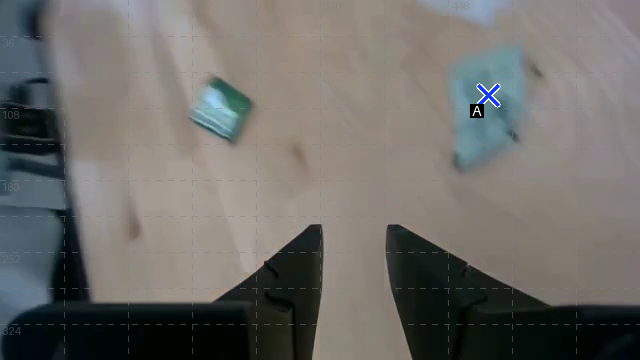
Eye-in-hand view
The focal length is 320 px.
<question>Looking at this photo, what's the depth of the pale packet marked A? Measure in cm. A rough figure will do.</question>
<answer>15</answer>
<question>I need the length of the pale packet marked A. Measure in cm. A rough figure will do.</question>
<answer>5</answer>
